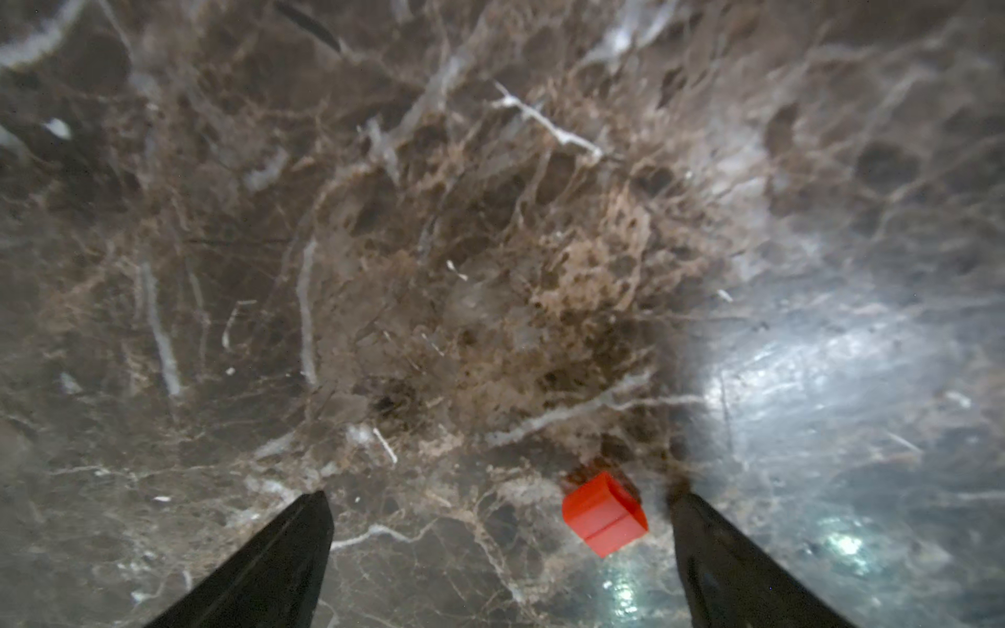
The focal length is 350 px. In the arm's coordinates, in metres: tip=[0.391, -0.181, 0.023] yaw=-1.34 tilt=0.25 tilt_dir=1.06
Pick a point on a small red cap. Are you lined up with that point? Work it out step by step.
Small red cap: at (602, 513)
Going straight down, the gripper lands at: (504, 485)
Gap right in the image ≈ 0.027 m
Gap up in the image ≈ 0.002 m
Image right, in the arm's axes = (cos(yaw), sin(yaw)) = (cos(-1.34), sin(-1.34)) = (0.229, -0.973)
Image up, in the arm's axes = (-sin(yaw), cos(yaw)) = (0.973, 0.229)
Move = gap right · image right + gap up · image up = 0.027 · (0.229, -0.973) + 0.002 · (0.973, 0.229) = (0.008, -0.026) m
Goal = tip + move = (0.391, -0.181) + (0.008, -0.026) = (0.399, -0.207) m
Distance to move = √(0.008² + (-0.026)²) = 0.027 m
Lined up (within 0.02 m)? 0.027 ≥ 0.02, so no
